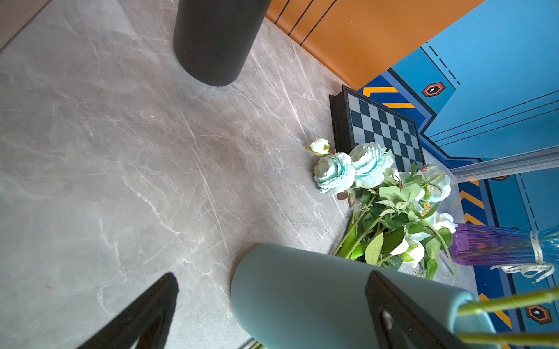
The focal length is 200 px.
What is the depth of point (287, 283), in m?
0.171
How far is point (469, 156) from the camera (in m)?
0.698
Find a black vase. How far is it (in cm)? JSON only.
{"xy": [216, 26], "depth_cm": 21.6}
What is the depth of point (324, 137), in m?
0.403
